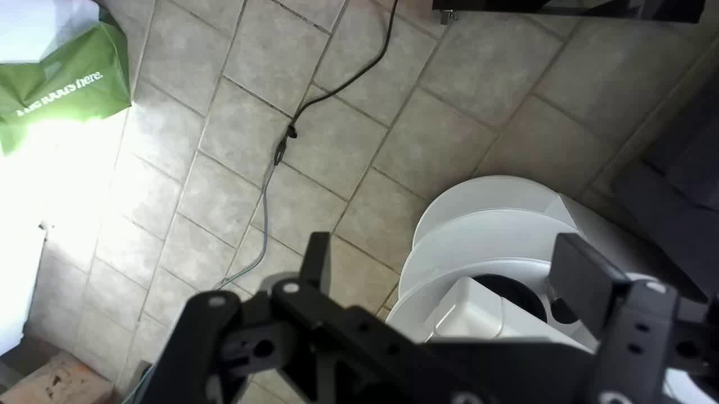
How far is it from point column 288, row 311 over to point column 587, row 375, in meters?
approx. 0.069 m
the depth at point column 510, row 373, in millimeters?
approx. 86 mm
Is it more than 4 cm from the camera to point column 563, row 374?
yes
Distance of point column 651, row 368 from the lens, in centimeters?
approx. 7.8 cm
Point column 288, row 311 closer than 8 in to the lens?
yes
